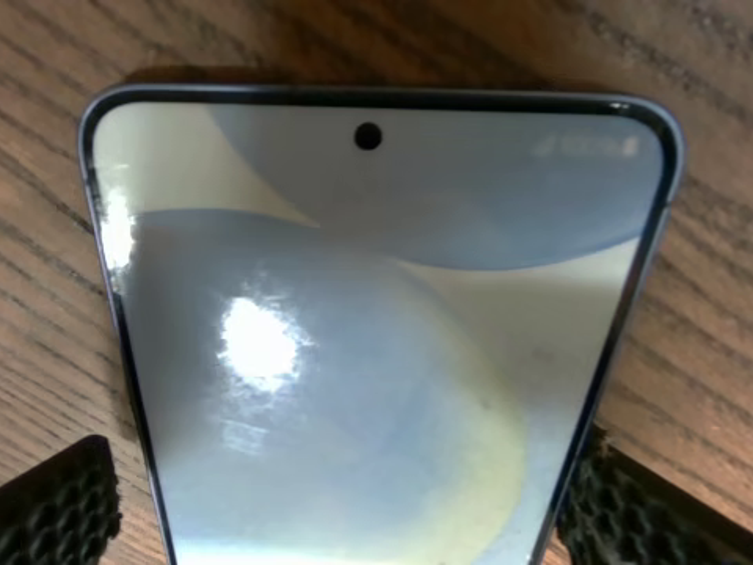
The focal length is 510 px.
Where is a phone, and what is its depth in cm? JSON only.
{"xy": [377, 245], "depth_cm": 7.4}
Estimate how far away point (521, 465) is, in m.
0.092
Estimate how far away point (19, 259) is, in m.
0.085
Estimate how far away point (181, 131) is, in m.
0.068
